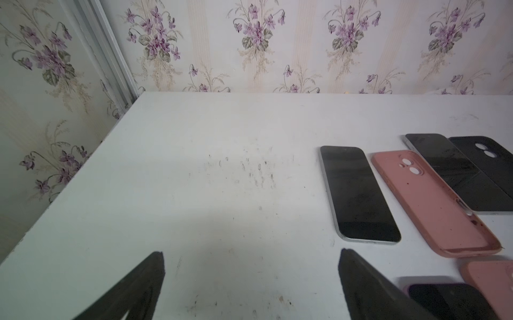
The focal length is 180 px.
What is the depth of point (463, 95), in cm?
45.2
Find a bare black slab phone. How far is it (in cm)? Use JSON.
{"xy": [362, 216], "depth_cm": 22.2}
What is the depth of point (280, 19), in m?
0.397
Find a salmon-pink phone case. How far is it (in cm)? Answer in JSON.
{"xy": [457, 235], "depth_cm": 21.3}
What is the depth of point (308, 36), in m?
0.415
